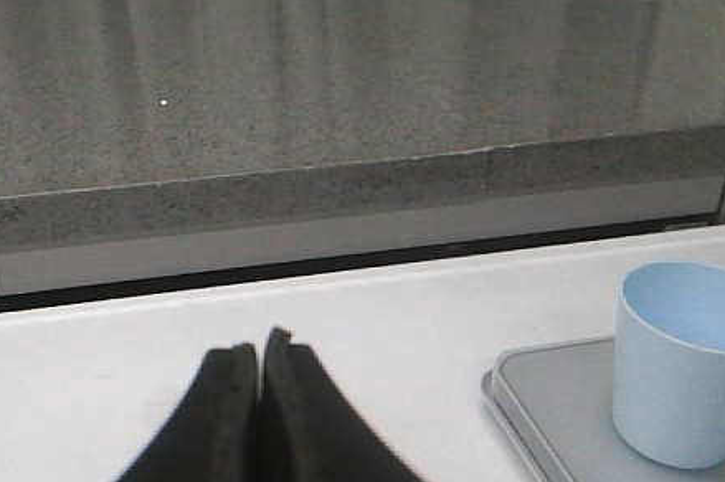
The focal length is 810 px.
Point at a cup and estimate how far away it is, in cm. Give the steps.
Location: (694, 380)
Endpoints: (694, 470), (702, 263)
Span in the image = sqrt((702 - 694)^2 + (470 - 263)^2) = 207 px
Physical span: about 10.2 cm
Distance = focal length * physical span / span in the image = 810 * 10.2 / 207 = 39.9 cm
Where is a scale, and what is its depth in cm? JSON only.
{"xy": [570, 464], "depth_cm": 41.2}
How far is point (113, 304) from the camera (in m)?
0.610
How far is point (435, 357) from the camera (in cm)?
54.4
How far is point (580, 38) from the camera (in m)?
0.836
